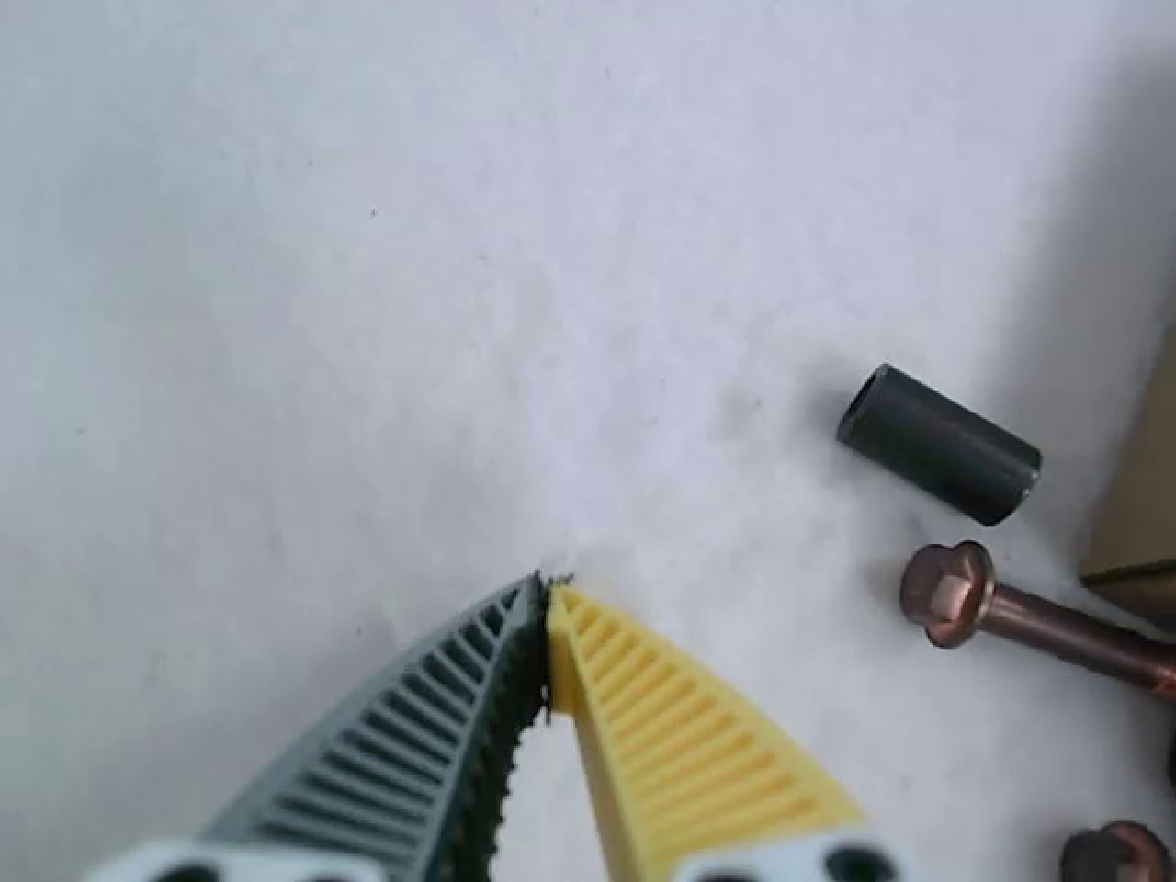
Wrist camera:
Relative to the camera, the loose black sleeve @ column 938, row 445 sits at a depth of 16 cm.
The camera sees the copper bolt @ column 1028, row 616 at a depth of 15 cm.
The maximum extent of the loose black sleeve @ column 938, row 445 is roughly 4 cm.
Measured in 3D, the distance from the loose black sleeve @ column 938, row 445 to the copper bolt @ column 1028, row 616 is 3 cm.
